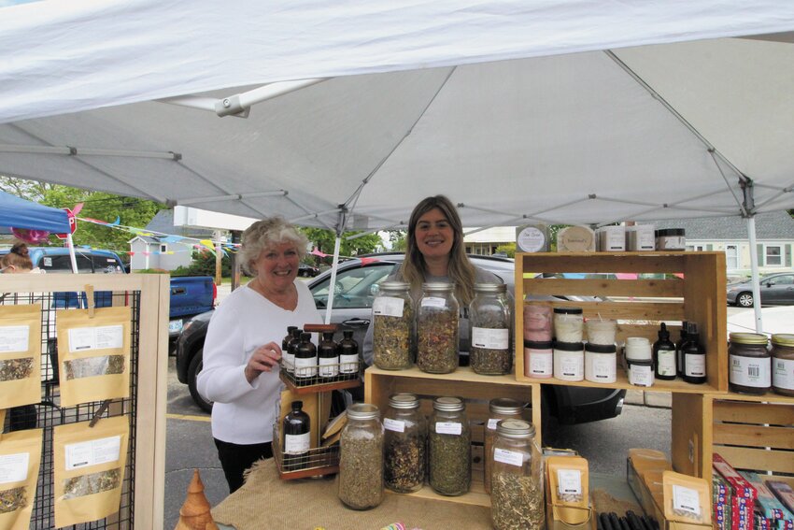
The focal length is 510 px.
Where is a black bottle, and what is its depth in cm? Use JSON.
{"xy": [296, 438], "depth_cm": 122.6}
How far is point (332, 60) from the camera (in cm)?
84.9
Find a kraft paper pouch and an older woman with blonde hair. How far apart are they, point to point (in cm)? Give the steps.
Kraft paper pouch: pixel (93, 355), depth ≈ 101.1 cm
Older woman with blonde hair: pixel (253, 344), depth ≈ 157.4 cm
Gap across the image ≈ 17.1 cm
Depth gap = 157.4 − 101.1 = 56.3 cm
Straight-line distance = √(gap across the image² + depth gap²) = √(17.1² + 56.3²) = 58.8 cm
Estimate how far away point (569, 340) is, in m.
1.199
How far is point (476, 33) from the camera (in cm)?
81.2
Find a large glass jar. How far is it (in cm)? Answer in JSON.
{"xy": [361, 458], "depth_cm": 114.6}
